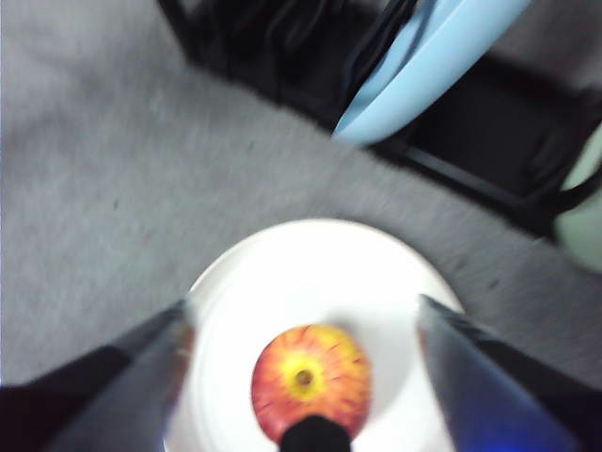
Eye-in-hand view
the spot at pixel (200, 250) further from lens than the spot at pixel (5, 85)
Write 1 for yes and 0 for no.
0
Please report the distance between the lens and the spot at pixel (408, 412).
Roughly 27.0 centimeters.
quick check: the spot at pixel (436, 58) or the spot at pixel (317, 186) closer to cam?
The spot at pixel (436, 58).
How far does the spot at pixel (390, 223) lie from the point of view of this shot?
Roughly 31.6 centimeters.
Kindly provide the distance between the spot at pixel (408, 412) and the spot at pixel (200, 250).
Roughly 18.7 centimeters.
